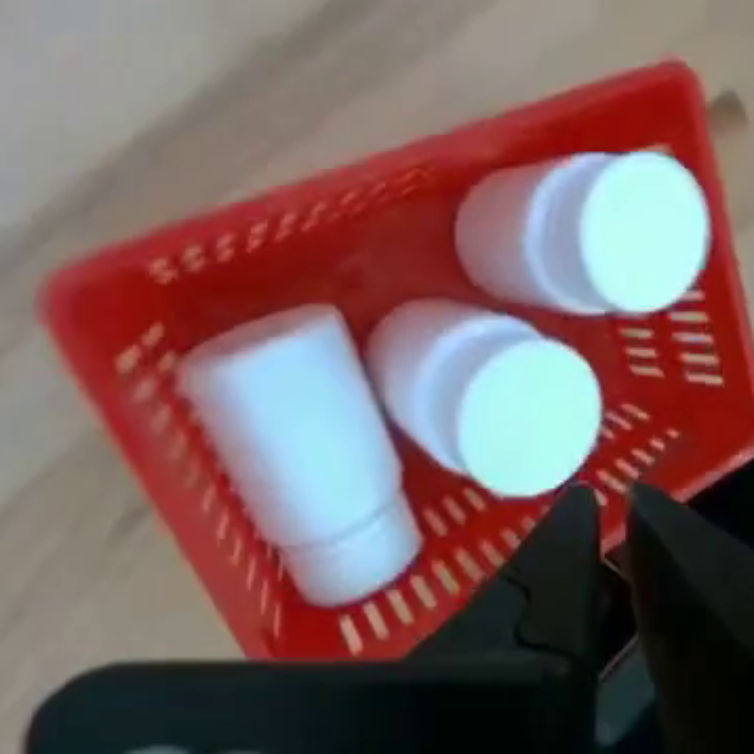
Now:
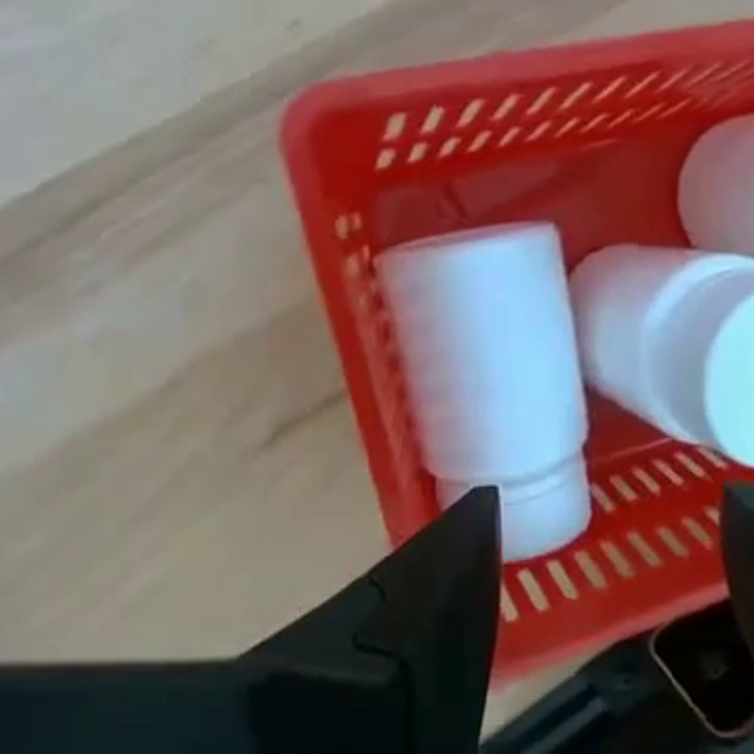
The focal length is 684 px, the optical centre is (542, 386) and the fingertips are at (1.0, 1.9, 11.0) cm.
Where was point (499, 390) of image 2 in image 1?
[305, 464]
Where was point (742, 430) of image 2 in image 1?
[498, 471]
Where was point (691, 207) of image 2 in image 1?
[466, 255]
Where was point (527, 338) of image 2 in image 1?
[323, 416]
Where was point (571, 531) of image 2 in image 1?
[403, 561]
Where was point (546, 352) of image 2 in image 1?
[342, 422]
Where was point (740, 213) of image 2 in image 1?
[498, 264]
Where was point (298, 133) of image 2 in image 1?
[58, 307]
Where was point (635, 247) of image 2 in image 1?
[417, 308]
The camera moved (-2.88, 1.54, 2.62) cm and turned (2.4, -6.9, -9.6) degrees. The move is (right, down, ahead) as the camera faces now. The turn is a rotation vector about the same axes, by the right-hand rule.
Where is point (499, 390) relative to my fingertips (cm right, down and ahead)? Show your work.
In image 1: (305, 464)
Lens distortion: small
With the camera's turn undone = (305, 464) rotated by (-2.4, 6.9, 9.6) degrees = (381, 457)
Disparity in x = 381 − 499 = -118 px
Pixels from centre = 381 − 542 = -161 px
Depth = (focal length × move right − pixels from centre × move ahead) / disparity = (684 × (-2.88) − (-161) × 2.62) / (-118) = (-1969.92 − (-421.82)) / (-118) = -1548.1 / (-118) = 13.1 cm
Right of the camera = (x − centre x) × depth / focal length = (499 − 542) × 13.1 / 684 = -0.8 cm
Down from the camera = (y − centre y) × depth / focal length = (390 − 386) × 13.1 / 684 = 0.1 cm
From the fingertips = (right, down, depth) − fingertips = (-0.8, 0.1, 13.1) − (1.0, 1.9, 11.0) = (-1.8, -1.8, 2.1) cm
Would closing now pinch that exact spot? no
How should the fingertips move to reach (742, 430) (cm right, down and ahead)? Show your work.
In image 1: (498, 471)
Lens distortion: small
With the camera's turn undone = (498, 471) rotated by (-2.4, 6.9, 9.6) degrees = (564, 498)
Disparity in x = 564 − 742 = -178 px
Pixels from centre = 564 − 542 = 22 px
Depth = (focal length × move right − pixels from centre × move ahead) / disparity = (684 × (-2.88) − 22 × 2.62) / (-178) = (-1969.92 − 57.64) / (-178) = -2027.56 / (-178) = 11.4 cm
Right of the camera = (x − centre x) × depth / focal length = (742 − 542) × 11.4 / 684 = 3.3 cm
Down from the camera = (y − centre y) × depth / focal length = (430 − 386) × 11.4 / 684 = 0.7 cm
From the fingertips = (right, down, depth) − fingertips = (3.3, 0.7, 11.4) − (1.0, 1.9, 11.0) = (2.3, -1.2, 0.4) cm
Would closing now pinch that exact spot? maybe
